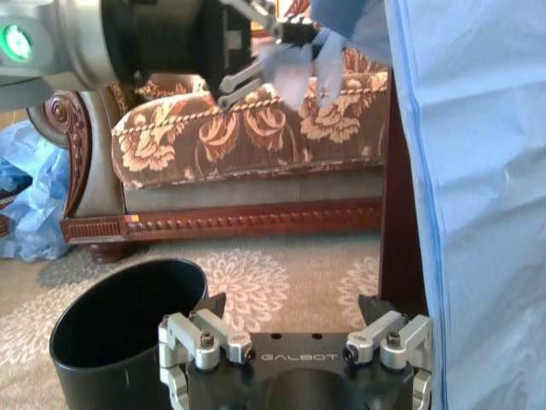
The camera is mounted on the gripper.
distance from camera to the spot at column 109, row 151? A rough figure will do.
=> 39in
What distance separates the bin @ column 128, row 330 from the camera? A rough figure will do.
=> 20in
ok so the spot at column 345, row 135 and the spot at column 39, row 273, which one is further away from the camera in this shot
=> the spot at column 39, row 273
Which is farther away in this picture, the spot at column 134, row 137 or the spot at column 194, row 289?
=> the spot at column 134, row 137
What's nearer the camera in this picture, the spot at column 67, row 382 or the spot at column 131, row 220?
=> the spot at column 67, row 382
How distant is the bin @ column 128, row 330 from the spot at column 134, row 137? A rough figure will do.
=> 22in
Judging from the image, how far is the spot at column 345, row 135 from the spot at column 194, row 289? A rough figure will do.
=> 23in
